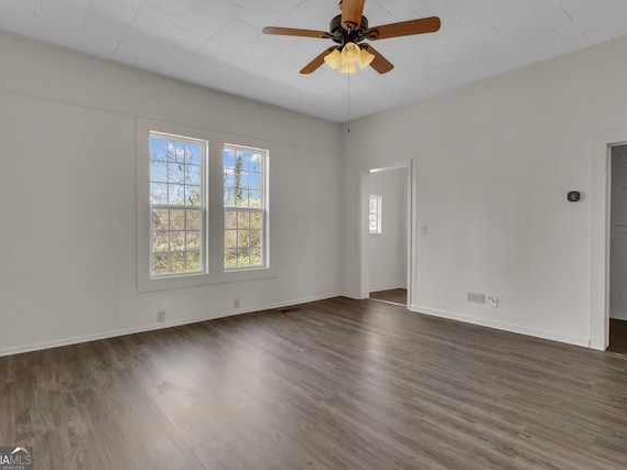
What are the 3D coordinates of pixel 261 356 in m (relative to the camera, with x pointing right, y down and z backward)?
(-0.52, 1.23, -3.43)

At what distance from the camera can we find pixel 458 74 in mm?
4264

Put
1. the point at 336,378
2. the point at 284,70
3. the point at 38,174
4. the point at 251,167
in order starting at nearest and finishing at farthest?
the point at 336,378 → the point at 38,174 → the point at 284,70 → the point at 251,167

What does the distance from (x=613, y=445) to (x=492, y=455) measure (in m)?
0.79

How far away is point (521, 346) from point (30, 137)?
5.68 m

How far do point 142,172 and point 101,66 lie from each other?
1.24 meters

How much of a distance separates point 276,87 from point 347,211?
8.52 feet

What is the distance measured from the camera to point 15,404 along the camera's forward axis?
246cm

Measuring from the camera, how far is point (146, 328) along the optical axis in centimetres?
421

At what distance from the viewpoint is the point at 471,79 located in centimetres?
443

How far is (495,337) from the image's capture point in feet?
13.2

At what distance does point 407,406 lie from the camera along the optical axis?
2.45 meters

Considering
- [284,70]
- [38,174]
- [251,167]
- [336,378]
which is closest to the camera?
[336,378]

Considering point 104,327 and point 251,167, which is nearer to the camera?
point 104,327

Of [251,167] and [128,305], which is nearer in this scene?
[128,305]

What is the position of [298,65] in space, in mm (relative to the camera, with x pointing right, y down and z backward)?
(-183, -2020, -4028)

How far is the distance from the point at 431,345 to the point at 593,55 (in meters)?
3.57

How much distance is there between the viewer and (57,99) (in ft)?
12.0

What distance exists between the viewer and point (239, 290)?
16.7 ft

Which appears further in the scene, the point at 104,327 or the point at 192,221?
the point at 192,221

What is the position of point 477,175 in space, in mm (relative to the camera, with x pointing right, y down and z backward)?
(2214, -803, -4551)

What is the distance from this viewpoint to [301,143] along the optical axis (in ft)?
19.1

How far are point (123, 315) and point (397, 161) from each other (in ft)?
14.6
